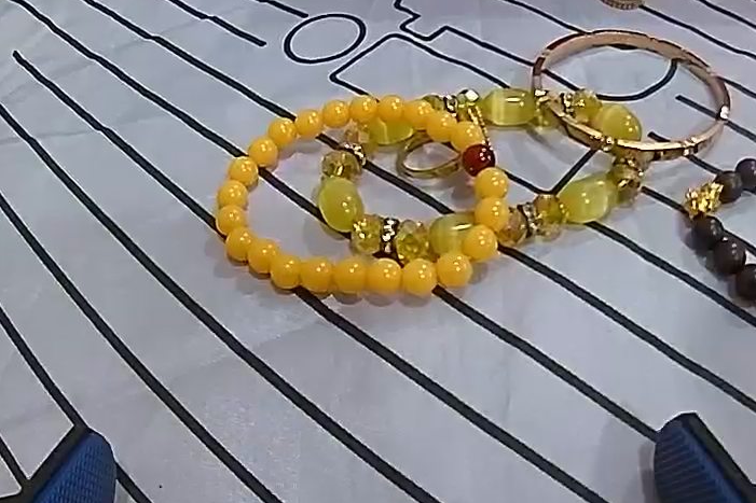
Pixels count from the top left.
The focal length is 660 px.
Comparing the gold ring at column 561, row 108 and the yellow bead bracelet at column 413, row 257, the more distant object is the gold ring.
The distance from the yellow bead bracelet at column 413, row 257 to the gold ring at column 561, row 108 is 6.1 cm.
